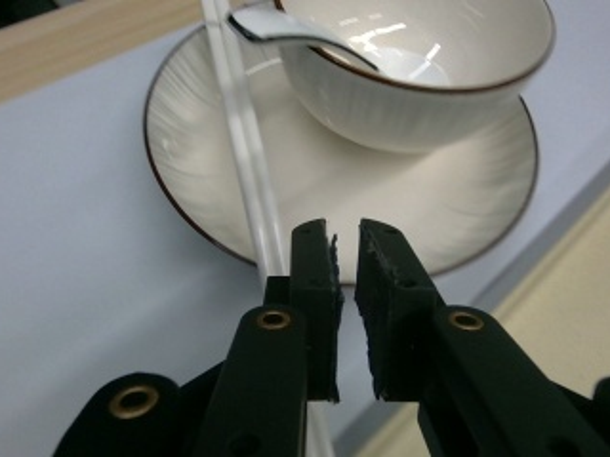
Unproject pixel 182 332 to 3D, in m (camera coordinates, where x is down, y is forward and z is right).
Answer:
(0.043, 0.171, -0.051)

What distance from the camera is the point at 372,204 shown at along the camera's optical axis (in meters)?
0.20

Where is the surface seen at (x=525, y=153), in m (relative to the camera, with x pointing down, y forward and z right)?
(-0.035, 0.191, 0.102)

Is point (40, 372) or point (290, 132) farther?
point (290, 132)

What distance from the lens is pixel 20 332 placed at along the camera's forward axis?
0.17 m

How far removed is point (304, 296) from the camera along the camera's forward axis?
0.237ft

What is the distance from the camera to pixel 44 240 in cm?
18.6

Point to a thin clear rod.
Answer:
(243, 122)

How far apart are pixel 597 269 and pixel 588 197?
0.148 feet

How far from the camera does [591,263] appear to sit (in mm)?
195

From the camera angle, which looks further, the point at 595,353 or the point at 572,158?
the point at 572,158

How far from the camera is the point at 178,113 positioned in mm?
199

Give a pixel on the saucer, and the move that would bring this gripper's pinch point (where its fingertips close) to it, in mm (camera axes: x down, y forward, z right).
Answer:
(218, 151), offset (-46, 91, -53)

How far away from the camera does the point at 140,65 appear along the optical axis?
0.24m

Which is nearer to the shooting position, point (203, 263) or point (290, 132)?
point (203, 263)

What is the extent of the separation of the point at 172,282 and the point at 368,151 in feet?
0.38

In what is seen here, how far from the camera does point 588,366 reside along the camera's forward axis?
17.1 cm

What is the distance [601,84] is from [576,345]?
18.9cm

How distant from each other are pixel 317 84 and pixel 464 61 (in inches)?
3.57
